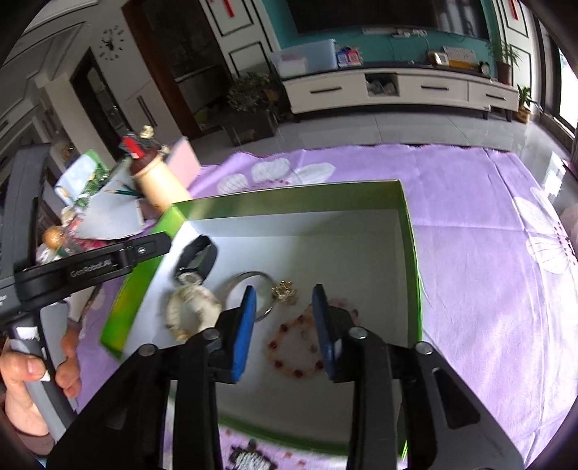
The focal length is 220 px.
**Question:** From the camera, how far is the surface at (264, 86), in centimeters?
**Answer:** 151.1 cm

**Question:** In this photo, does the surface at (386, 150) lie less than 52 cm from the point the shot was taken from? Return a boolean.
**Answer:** True

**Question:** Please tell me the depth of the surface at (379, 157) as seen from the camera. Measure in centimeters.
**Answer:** 32.8 cm

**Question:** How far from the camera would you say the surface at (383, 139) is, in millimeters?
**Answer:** 1182 mm

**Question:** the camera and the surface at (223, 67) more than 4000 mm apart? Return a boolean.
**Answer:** False

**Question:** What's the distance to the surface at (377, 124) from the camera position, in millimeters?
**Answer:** 1312 mm

